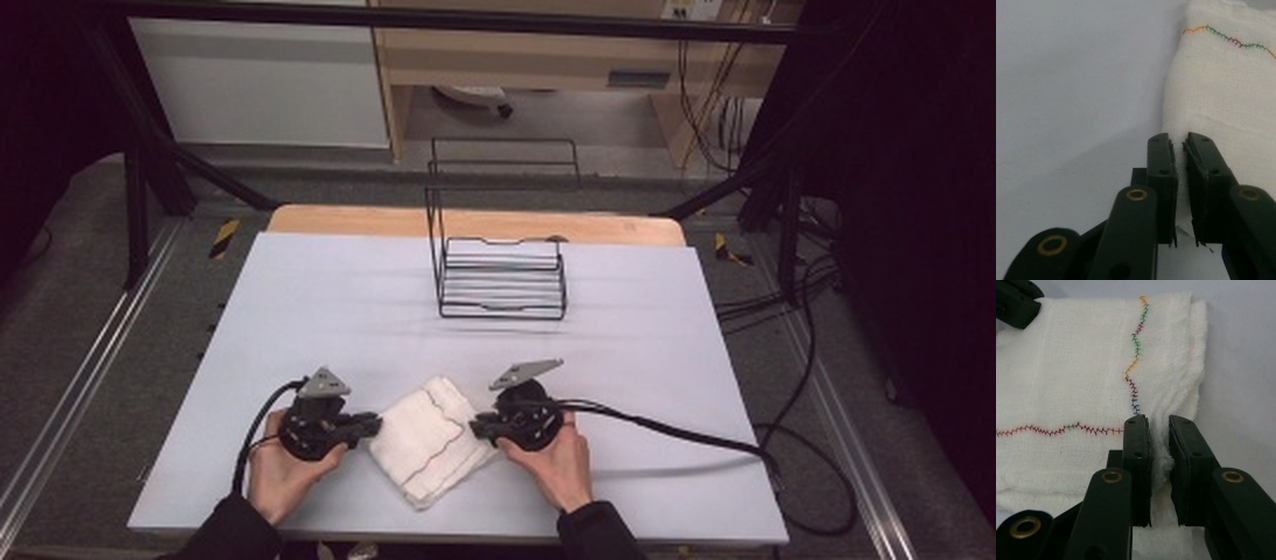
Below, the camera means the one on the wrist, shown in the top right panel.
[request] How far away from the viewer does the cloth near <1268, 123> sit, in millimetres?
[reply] 110
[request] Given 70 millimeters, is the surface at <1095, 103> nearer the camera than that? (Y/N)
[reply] N.
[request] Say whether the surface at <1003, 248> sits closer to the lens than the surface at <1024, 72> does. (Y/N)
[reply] Y.
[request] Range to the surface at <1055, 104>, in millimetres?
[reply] 129
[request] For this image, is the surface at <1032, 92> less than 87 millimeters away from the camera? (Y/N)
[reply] N.
